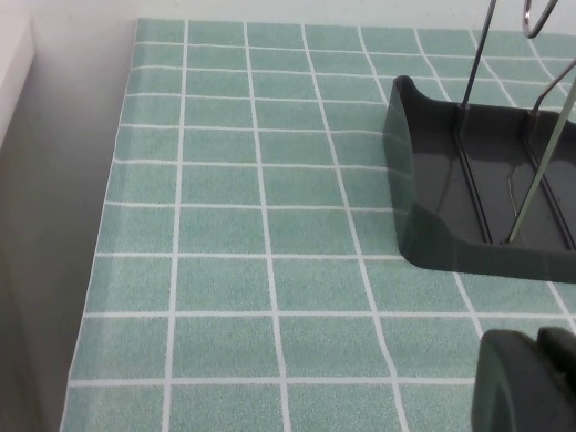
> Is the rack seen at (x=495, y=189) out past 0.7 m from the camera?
Nope.
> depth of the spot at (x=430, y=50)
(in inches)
23.7 in.
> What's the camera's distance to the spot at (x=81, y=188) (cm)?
70.4 cm.
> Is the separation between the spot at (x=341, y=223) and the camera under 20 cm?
Nope.
